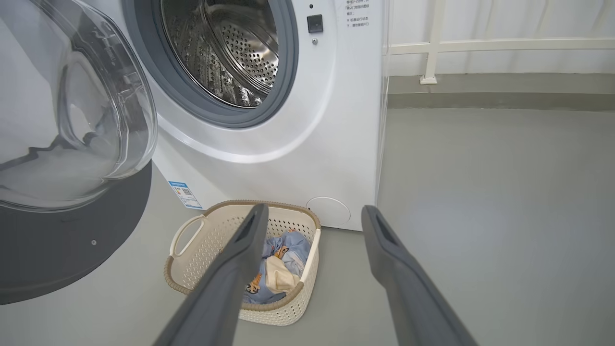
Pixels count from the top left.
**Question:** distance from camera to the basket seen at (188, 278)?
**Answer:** Roughly 45.9 cm.

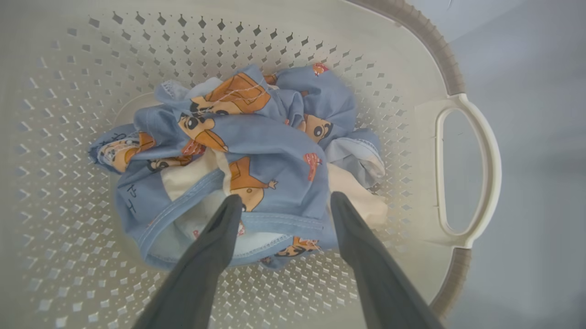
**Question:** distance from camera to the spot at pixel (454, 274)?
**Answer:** Roughly 14.2 cm.

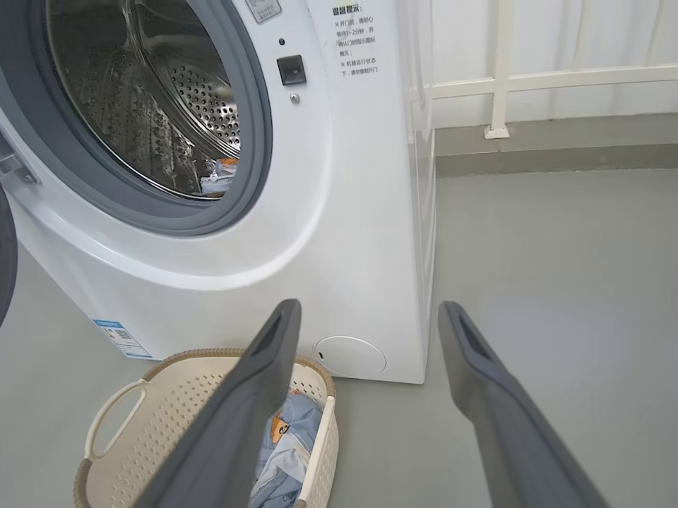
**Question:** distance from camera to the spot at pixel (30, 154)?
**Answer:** Roughly 41.1 cm.

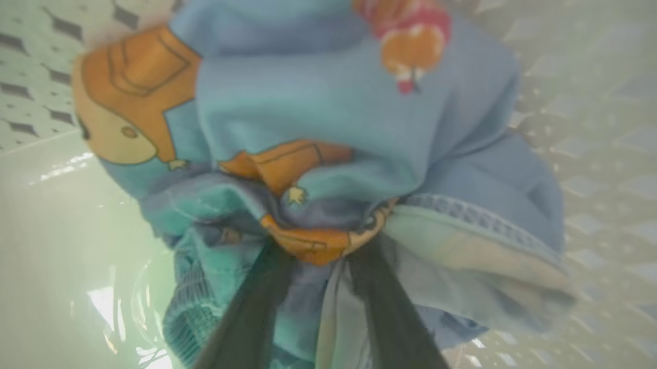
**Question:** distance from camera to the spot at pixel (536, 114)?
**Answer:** Roughly 11.4 cm.

